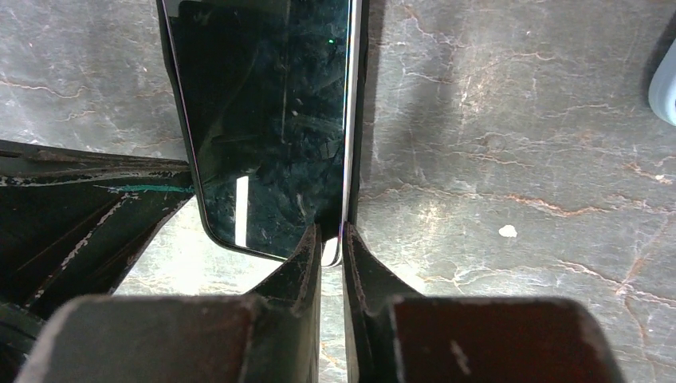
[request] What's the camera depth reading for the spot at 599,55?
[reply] approx. 0.112m
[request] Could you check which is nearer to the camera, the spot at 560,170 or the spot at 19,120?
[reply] the spot at 560,170
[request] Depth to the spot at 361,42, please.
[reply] approx. 0.121m
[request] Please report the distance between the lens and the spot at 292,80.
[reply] approx. 0.130m
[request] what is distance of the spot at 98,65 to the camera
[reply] approx. 0.154m
